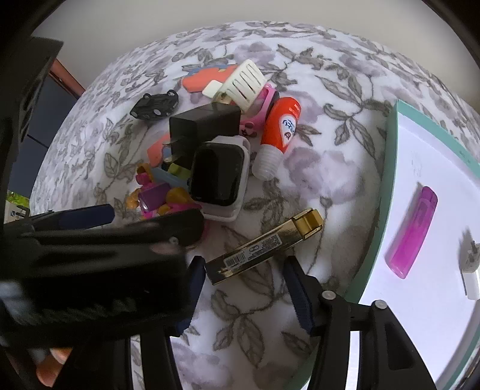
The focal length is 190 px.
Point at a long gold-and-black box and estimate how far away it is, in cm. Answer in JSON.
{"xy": [263, 246], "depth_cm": 11.2}
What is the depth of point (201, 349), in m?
0.118
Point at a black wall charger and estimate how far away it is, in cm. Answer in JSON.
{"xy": [204, 126], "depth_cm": 10.6}
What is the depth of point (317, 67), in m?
0.163
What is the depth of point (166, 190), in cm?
13.3
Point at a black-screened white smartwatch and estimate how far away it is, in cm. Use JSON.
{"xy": [219, 177], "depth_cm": 10.3}
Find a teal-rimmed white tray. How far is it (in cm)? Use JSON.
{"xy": [389, 180], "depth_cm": 9.7}
